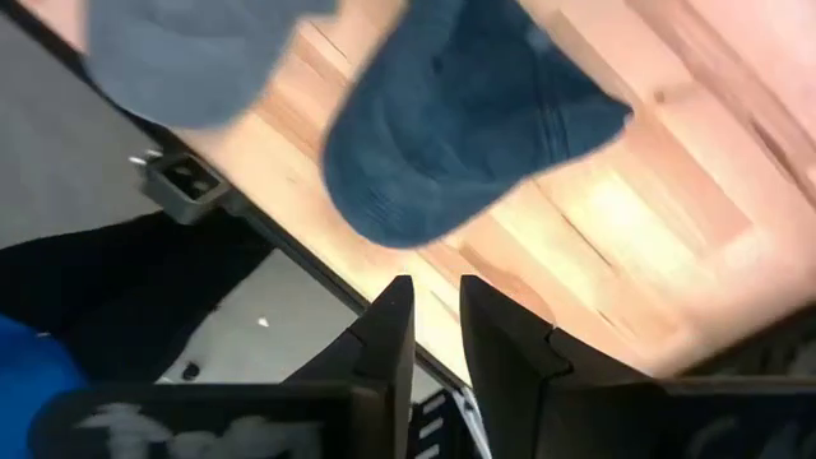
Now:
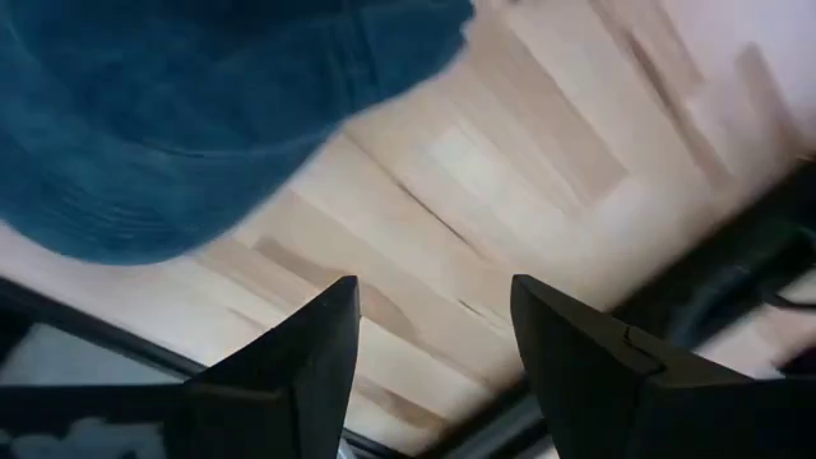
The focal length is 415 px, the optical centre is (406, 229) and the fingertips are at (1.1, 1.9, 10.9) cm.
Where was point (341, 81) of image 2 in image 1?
[542, 150]
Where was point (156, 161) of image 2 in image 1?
[431, 186]
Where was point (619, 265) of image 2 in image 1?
[744, 301]
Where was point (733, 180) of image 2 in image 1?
out of view
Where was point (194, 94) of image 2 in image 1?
[458, 151]
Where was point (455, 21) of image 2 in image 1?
[619, 114]
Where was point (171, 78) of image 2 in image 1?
[450, 141]
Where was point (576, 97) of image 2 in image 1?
[706, 164]
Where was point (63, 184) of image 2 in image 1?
[380, 196]
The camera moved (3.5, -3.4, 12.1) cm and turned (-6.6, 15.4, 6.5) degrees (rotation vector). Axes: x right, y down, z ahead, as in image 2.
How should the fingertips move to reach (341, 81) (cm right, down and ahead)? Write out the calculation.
In image 1: (542, 150)
Lens distortion: small
Corrected for the turn = (542, 150) rotated by (6.6, -15.4, -6.5) degrees = (416, 95)
Disparity in x = 416 - 341 = 75 px
Pixels from centre = 416 - 406 = 10 px
Depth = (focal length × move right - pixels from centre × move ahead) / disparity = (415 × 3.5 - 10 × 12.1) / 75 = (1452.5 - 121) / 75 = 1331.5 / 75 = 17.8 cm
Right of the camera = (x - centre x) × depth / focal length = (341 - 406) × 17.8 / 415 = -2.8 cm
Down from the camera = (y - centre y) × depth / focal length = (81 - 229) × 17.8 / 415 = -6.3 cm
Offset = (right, down, depth) - fingertips = (-2.8, -6.3, 17.8) - (1.1, 1.9, 10.9) = (-3.9, -8.2, 6.9) cm
If I closed now, would that point be between the fingertips? no
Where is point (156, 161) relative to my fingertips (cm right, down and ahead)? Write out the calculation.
In image 1: (431, 186)
Lens distortion: small
Corrected for the turn = (431, 186) rotated by (6.6, -15.4, -6.5) degrees = (310, 139)
Disparity in x = 310 - 156 = 154 px
Pixels from centre = 310 - 406 = -96 px
Depth = (focal length × move right - pixels from centre × move ahead) / disparity = (415 × 3.5 - (-96) × 12.1) / 154 = (1452.5 - (-1161.6)) / 154 = 2614.1 / 154 = 17.0 cm
Right of the camera = (x - centre x) × depth / focal length = (156 - 406) × 17.0 / 415 = -10.2 cm
Down from the camera = (y - centre y) × depth / focal length = (161 - 229) × 17.0 / 415 = -2.8 cm
Offset = (right, down, depth) - fingertips = (-10.2, -2.8, 17.0) - (1.1, 1.9, 10.9) = (-11.3, -4.7, 6.1) cm
If I closed now, would that point be between the fingertips? no
